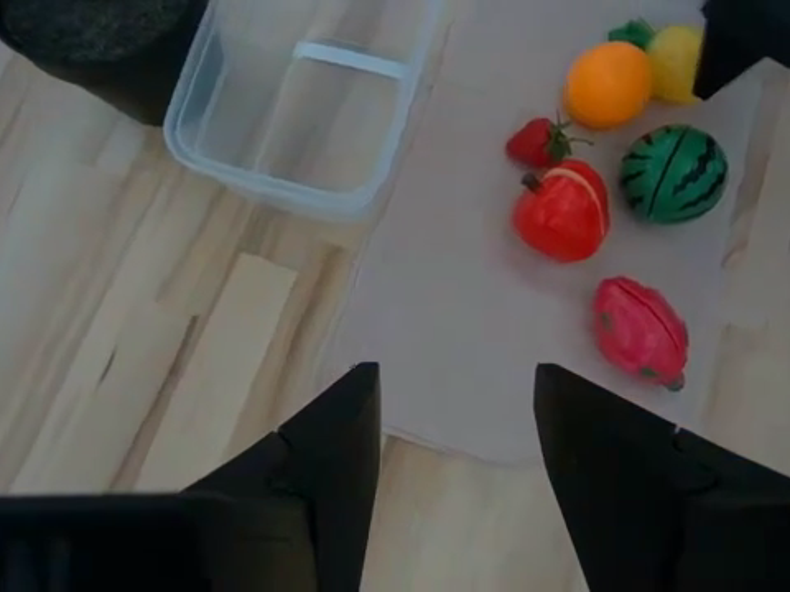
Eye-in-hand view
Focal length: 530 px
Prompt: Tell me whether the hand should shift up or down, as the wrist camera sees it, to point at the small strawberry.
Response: Up.

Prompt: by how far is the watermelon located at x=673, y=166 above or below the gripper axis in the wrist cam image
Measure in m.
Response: 0.022m up.

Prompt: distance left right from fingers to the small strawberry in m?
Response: 0.074m right.

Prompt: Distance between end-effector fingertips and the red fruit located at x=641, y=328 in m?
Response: Roughly 0.239m.

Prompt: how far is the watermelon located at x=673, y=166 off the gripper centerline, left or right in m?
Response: 0.145m right.

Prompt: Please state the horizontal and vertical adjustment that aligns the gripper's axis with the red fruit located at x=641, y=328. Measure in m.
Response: 0.124m right, 0.067m down.

